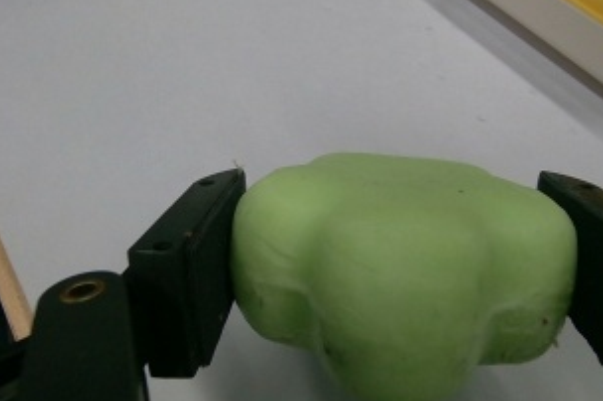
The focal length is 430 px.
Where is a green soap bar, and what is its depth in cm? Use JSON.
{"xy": [403, 259], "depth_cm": 6.3}
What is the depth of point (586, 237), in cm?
7.9
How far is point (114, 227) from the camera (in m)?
0.144
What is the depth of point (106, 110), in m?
0.168
